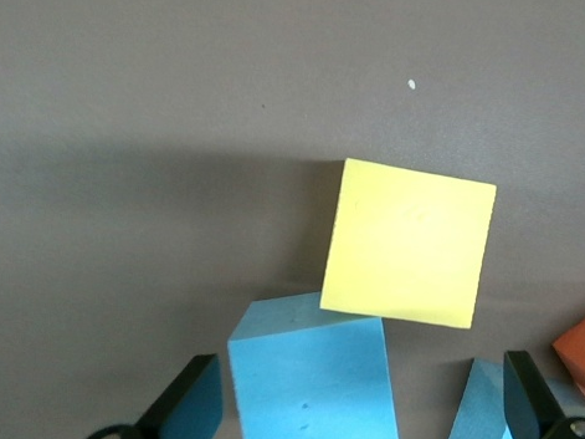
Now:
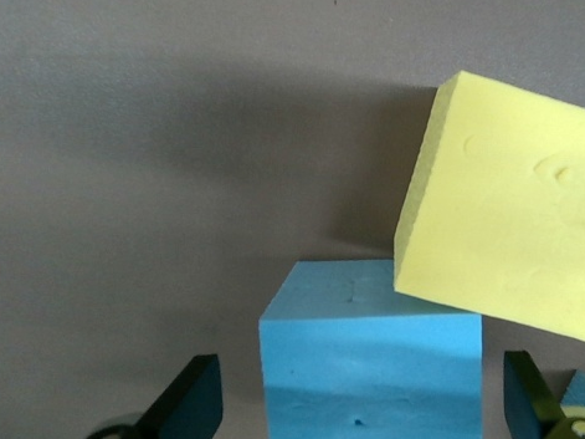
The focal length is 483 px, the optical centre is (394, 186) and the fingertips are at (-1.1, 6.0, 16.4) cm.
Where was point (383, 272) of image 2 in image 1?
[316, 300]
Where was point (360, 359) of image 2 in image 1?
[302, 359]
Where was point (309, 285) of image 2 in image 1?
[263, 315]
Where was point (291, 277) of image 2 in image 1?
[249, 312]
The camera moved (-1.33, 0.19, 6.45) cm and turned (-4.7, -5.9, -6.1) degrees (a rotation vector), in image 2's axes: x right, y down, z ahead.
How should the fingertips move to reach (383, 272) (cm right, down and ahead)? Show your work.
In image 1: (316, 300)
Lens distortion: small
Without the rotation = (316, 300) rotated by (4.7, 5.9, 6.1) degrees = (358, 252)
Disparity in x = 358 - 383 = -25 px
Pixels from centre = 358 - 394 = -36 px
Depth = (focal length · move right - pixels from centre · move ahead) / disparity = (483 · (-1.33) - (-36) · 6.45) / (-25) = (-642.39 - (-232.2)) / (-25) = -410.19 / (-25) = 16.4 cm
Right of the camera = (x - centre x) · depth / focal length = (383 - 394) · 16.4 / 483 = -0.4 cm
Down from the camera = (y - centre y) · depth / focal length = (272 - 186) · 16.4 / 483 = 2.9 cm
Offset = (right, down, depth) - fingertips = (-0.4, 2.9, 16.4) - (-1.1, 6.0, 16.4) = (0.7, -3.1, 0.0) cm
Between the fingers? no
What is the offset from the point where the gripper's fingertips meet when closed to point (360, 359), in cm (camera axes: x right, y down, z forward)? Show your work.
In image 1: (302, 359)
Lens distortion: small
Without the rotation = (302, 359) rotated by (4.7, 5.9, 6.1) degrees = (339, 306)
Disparity in y = 306 - 359 = -53 px
Pixels from centre = 306 - 186 = 120 px
Depth = (focal length · move down - pixels from centre · move ahead) / disparity = (483 · 0.19 - 120 · 6.45) / (-53) = (91.77 - 774) / (-53) = -682.23 / (-53) = 12.9 cm
Right of the camera = (x - centre x) · depth / focal length = (360 - 394) · 12.9 / 483 = -0.9 cm
Down from the camera = (y - centre y) · depth / focal length = (359 - 186) · 12.9 / 483 = 4.6 cm
Offset = (right, down, depth) - fingertips = (-0.9, 4.6, 12.9) - (-1.1, 6.0, 16.4) = (0.2, -1.4, -3.5) cm
Between the fingers? maybe
